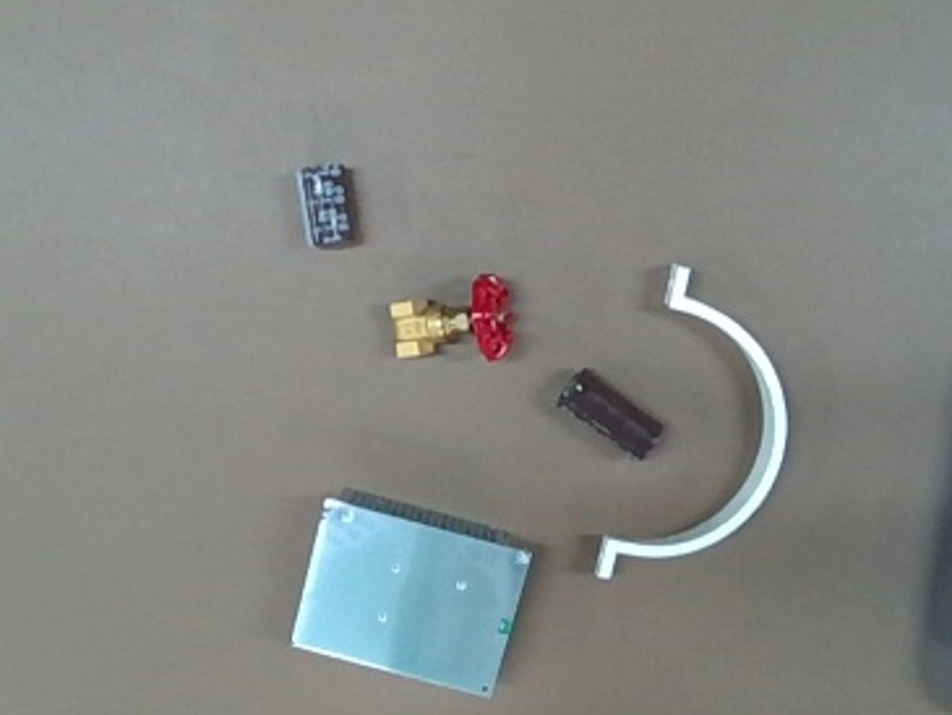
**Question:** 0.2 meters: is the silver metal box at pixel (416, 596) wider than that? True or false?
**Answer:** False.

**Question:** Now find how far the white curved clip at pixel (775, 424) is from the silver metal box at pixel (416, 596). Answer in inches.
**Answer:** 9.6 inches.

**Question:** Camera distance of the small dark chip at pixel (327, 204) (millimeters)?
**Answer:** 606 millimeters.

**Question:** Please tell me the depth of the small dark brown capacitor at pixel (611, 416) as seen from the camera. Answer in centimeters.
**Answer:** 61.1 centimeters.

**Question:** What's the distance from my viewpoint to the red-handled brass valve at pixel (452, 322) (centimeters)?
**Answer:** 61.1 centimeters.

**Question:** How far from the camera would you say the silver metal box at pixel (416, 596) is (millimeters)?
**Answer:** 622 millimeters.

